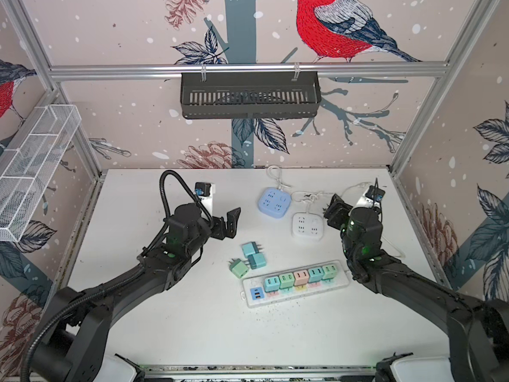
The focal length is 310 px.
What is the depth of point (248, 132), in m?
1.16
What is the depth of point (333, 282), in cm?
90.4
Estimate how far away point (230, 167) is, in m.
1.27
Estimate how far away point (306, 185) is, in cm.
116.7
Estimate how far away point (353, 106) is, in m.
1.07
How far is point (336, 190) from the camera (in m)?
1.15
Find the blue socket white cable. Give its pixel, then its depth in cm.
(279, 184), 116.5 cm
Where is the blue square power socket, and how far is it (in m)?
(272, 201), 1.089 m
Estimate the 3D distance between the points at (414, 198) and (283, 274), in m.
0.64
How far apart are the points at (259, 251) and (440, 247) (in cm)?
58.6
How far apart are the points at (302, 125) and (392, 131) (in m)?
0.34
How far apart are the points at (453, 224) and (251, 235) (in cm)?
61.2
